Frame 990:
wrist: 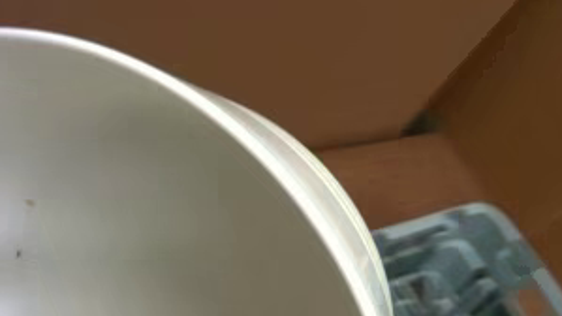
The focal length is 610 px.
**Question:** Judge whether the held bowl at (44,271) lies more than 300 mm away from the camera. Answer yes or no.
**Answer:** No.

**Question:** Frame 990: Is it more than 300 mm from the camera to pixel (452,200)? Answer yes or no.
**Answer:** Yes.

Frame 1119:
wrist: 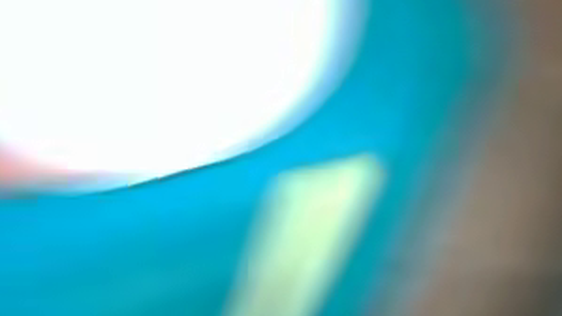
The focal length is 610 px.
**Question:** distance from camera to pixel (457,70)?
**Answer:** 317 mm.

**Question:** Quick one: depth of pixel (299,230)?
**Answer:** 302 mm.

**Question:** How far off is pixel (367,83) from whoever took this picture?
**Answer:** 315 mm.

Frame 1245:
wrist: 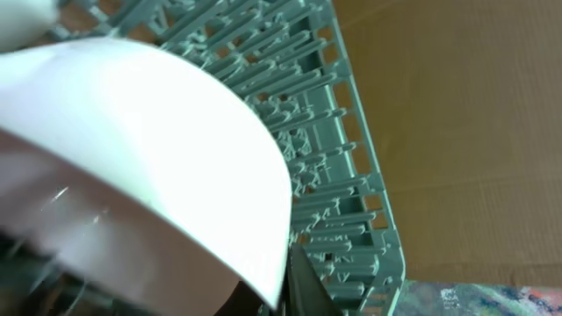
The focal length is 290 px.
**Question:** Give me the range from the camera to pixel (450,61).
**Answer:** 521 mm.

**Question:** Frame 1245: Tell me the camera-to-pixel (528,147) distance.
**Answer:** 477 mm.

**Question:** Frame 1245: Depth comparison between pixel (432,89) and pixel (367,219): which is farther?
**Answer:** Pixel (432,89).

